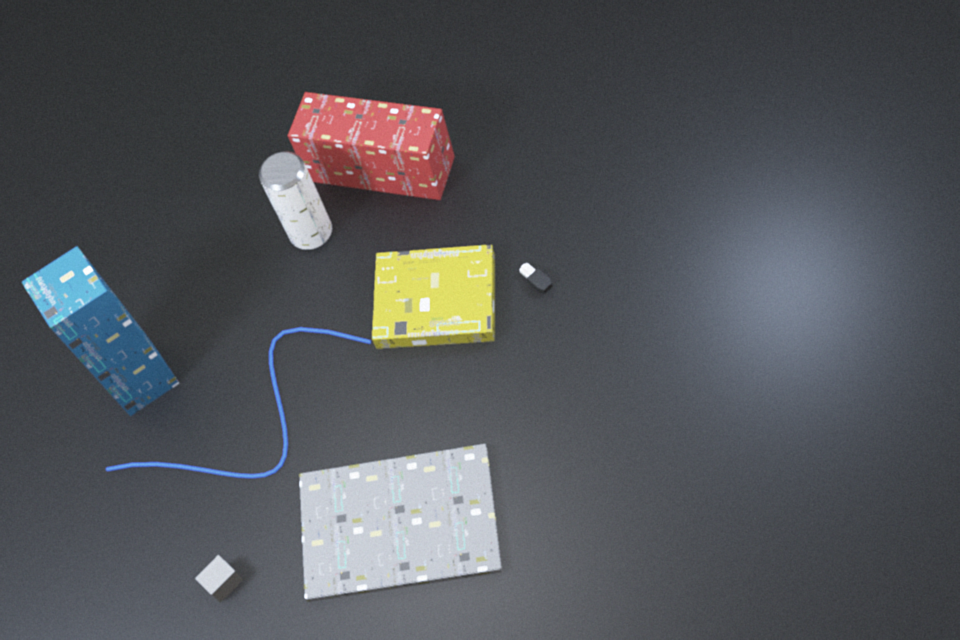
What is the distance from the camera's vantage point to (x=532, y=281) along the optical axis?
1499 mm

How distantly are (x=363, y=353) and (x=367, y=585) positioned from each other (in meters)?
0.277

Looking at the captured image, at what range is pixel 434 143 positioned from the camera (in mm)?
1528

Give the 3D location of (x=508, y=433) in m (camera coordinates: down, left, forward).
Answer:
(0.123, -0.031, 1.426)

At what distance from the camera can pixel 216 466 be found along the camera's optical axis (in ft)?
4.784

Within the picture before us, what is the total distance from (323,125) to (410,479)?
43.7 cm

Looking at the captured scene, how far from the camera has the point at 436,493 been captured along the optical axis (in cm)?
139.2

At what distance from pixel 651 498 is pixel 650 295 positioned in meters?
0.243

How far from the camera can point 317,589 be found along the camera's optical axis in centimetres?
136.0

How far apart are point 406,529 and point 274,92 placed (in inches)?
25.18

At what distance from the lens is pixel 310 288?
61.14 inches

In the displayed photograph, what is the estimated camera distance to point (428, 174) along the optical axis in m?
1.542

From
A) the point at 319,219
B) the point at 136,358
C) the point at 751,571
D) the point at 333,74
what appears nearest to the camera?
the point at 751,571

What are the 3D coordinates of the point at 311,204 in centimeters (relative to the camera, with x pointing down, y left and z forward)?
(-13.3, 19.4, 151.2)

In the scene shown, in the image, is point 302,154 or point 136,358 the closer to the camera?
point 136,358

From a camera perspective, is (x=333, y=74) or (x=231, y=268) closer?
(x=231, y=268)

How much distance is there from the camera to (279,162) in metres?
1.480
